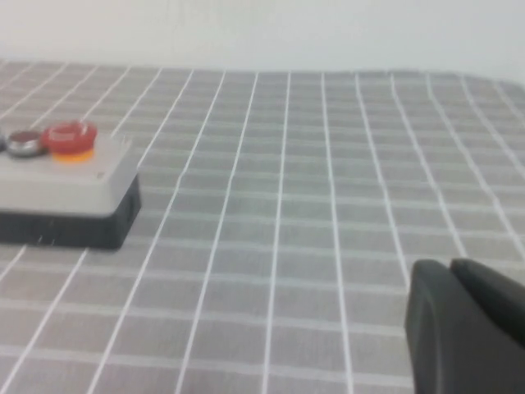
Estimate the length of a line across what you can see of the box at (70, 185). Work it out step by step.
Actual span ≈ 9.3 cm
Opposite edges: (70, 121), (70, 247)
Span in the image = 247 − 121 = 126 px
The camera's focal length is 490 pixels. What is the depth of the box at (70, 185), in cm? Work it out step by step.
Distance = focal length × actual span / span in the image = 490 × 9.3 / 126 = 36.2 cm
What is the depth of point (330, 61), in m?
0.724
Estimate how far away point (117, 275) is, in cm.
35.3
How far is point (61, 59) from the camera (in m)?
0.748
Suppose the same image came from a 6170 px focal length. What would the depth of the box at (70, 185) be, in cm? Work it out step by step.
Distance = focal length × actual span / span in the image = 6170 × 9.3 / 126 = 455.4 cm
